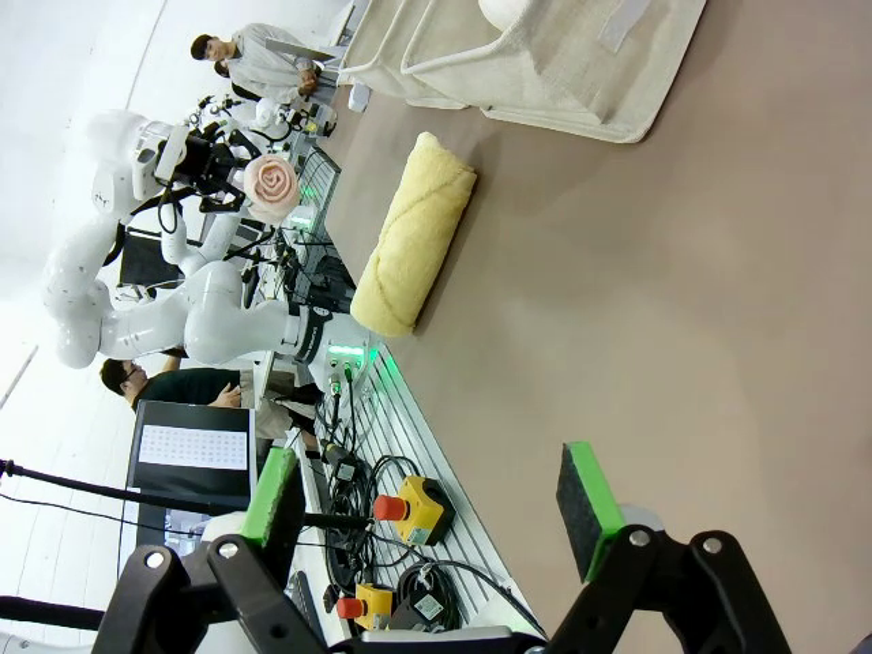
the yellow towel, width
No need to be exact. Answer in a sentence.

To grasp the yellow towel, the gripper must open about 77 mm.

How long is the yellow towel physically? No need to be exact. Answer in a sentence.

Physically, the yellow towel is about 216 mm in length.

